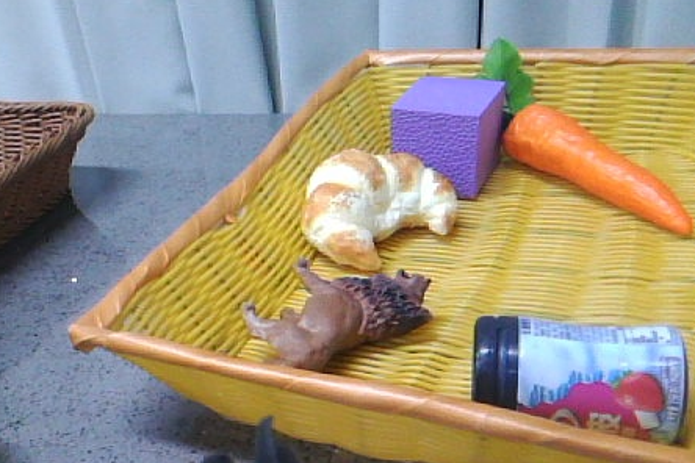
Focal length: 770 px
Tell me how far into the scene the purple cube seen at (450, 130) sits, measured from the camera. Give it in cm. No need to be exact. I'd estimate 50 cm.
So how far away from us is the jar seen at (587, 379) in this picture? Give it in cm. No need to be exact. Around 30 cm.
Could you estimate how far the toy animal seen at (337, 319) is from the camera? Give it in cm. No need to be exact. That's 38 cm.
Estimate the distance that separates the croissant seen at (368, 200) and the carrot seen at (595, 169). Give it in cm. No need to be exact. Approximately 14 cm.
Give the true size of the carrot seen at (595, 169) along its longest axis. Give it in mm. It's about 125 mm long.
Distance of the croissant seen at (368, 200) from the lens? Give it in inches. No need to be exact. Estimated at 18 in.
